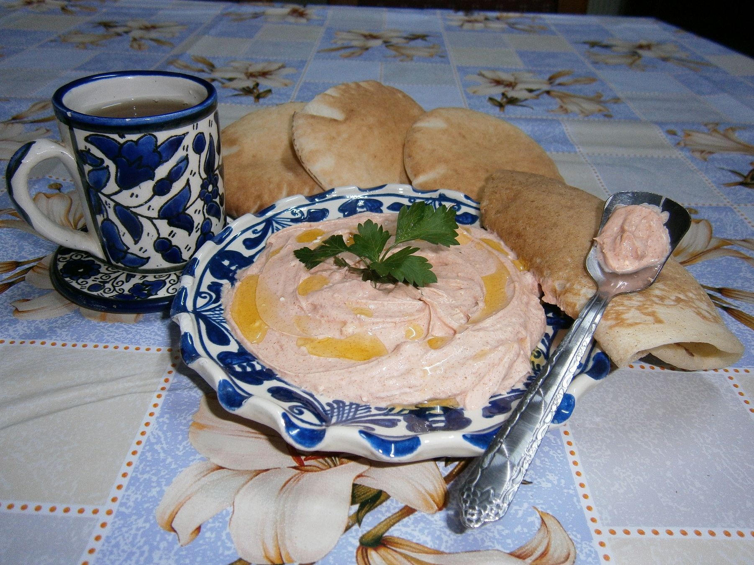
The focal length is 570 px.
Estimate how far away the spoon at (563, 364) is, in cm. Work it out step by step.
Opposite edges: (671, 198), (462, 520)
True size across the view ≈ 16.7 cm
Size in pixels = √((671 - 462)² + (520 - 198)²) = 384 px
Distance = focal length · true size / size in pixels = 570 · 16.7 / 384 = 24.8 cm
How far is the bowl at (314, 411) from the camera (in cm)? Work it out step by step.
Opposite edges: (183, 359), (608, 359)
True size across the view ≈ 22.1 cm
Size in pixels = 608 - 183 = 425 px
Distance = focal length · true size / size in pixels = 570 · 22.1 / 425 = 29.6 cm
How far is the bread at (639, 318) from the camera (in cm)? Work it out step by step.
Opposite edges: (496, 171), (719, 367)
True size across the view ≈ 17.5 cm
Size in pixels = √((719 - 496)² + (367 - 171)²) = 297 px
Distance = focal length · true size / size in pixels = 570 · 17.5 / 297 = 33.6 cm
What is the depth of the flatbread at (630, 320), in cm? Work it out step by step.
Opposite edges: (495, 171), (717, 368)
True size across the view ≈ 17.4 cm
Size in pixels = √((717 - 495)² + (368 - 171)²) = 297 px
Distance = focal length · true size / size in pixels = 570 · 17.4 / 297 = 33.4 cm
